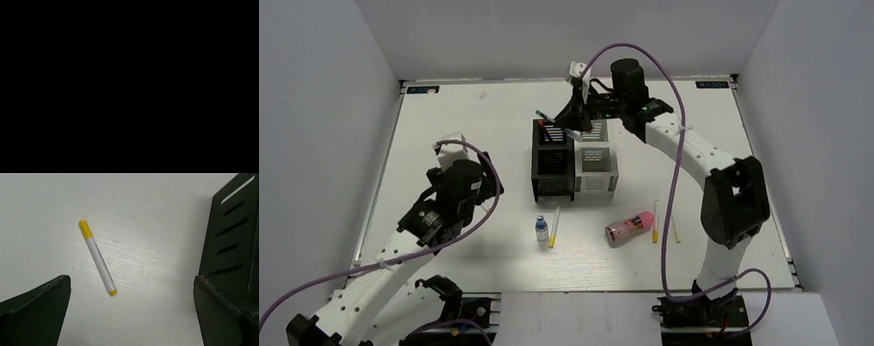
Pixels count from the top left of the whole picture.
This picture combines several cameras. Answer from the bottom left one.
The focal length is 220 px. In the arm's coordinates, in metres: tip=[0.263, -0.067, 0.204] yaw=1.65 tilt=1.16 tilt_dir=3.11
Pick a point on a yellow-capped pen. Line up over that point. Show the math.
Yellow-capped pen: at (98, 258)
Going straight down, the gripper lands at: (102, 299)
Gap right in the image ≈ -0.009 m
Gap up in the image ≈ 0.061 m
Image right, in the arm's axes = (cos(yaw), sin(yaw)) = (cos(1.65), sin(1.65)) = (-0.079, 0.997)
Image up, in the arm's axes = (-sin(yaw), cos(yaw)) = (-0.997, -0.079)
Move = gap right × image right + gap up × image up = -0.009 × (-0.079, 0.997) + 0.061 × (-0.997, -0.079) = (-0.060, -0.014) m
Target = tip + move = (0.263, -0.067) + (-0.060, -0.014) = (0.203, -0.081) m
Length of the move = √((-0.060)² + (-0.014)²) = 0.062 m
Lined up before the move (within 0.02 m)? 0.062 ≥ 0.02, so no
